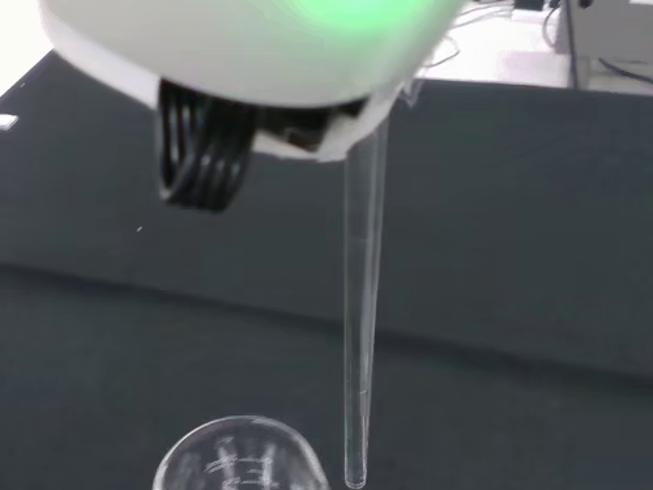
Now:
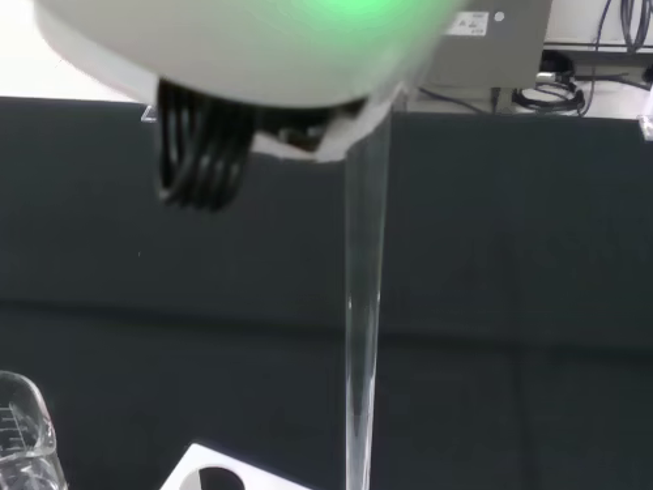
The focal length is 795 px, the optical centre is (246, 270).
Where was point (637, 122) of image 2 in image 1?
out of view
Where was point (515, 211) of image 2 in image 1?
out of view
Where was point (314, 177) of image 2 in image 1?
[570, 175]
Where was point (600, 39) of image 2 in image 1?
out of view
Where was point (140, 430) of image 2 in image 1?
[388, 485]
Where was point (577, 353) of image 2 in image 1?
out of view
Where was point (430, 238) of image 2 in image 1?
out of view
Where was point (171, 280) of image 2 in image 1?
[407, 293]
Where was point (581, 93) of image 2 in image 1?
out of view
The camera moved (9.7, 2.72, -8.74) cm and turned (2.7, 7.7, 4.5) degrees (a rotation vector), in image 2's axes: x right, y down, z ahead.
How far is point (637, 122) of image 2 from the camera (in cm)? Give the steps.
In image 1: out of view, so can't triangulate
Estimated depth ≈ 79.2 cm
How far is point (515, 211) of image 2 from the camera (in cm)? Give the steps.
In image 1: out of view, so can't triangulate
Estimated depth ≈ 68.7 cm
